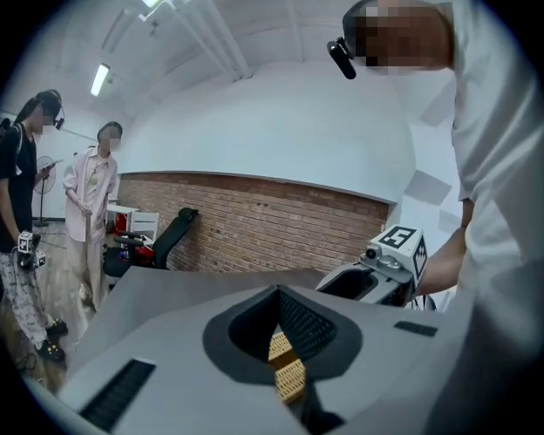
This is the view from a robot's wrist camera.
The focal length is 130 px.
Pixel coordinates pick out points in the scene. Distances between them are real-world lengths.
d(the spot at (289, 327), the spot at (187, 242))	170.1 centimetres.
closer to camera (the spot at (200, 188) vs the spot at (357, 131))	The spot at (357, 131).
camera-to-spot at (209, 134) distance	127.6 centimetres.
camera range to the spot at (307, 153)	98.5 centimetres.
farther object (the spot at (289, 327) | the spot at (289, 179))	The spot at (289, 179).
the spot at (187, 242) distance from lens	142.2 centimetres.
